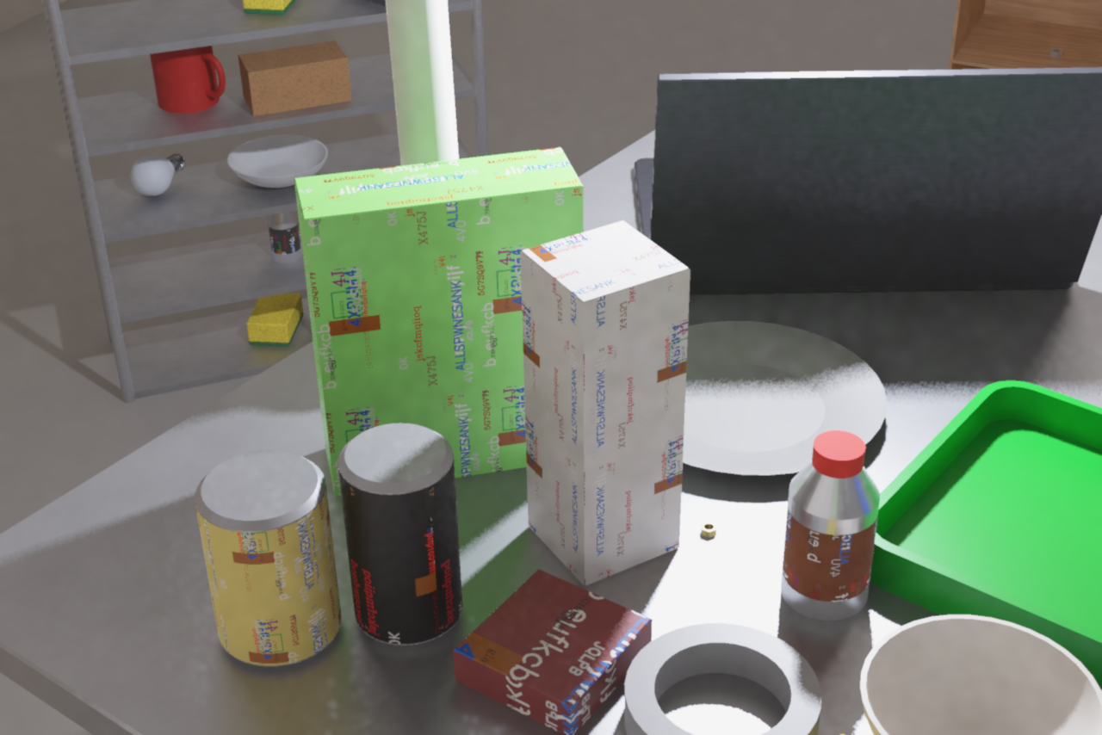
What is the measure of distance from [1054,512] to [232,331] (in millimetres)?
1691

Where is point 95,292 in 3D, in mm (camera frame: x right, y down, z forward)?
(-763, -126, 2626)

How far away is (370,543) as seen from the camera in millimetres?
893

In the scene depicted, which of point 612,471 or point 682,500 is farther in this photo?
point 682,500

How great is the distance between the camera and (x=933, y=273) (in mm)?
1260

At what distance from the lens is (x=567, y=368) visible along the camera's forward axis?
2.977ft

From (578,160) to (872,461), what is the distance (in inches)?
78.78

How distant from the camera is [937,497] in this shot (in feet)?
3.427

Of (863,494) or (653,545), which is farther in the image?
(653,545)

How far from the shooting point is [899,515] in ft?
3.364

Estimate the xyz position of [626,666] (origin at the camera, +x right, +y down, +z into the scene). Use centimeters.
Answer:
(4.4, 17.3, 90.6)

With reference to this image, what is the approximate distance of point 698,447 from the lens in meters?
1.083

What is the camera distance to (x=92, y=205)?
2.166 metres

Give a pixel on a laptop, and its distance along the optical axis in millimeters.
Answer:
(876,179), 1181 millimeters

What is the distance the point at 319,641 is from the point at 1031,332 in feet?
2.038

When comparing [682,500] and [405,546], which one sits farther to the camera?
[682,500]

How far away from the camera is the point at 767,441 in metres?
1.098

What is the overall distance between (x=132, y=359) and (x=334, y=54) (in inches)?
23.06

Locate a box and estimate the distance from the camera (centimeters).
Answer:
(552, 651), 89.4 centimeters
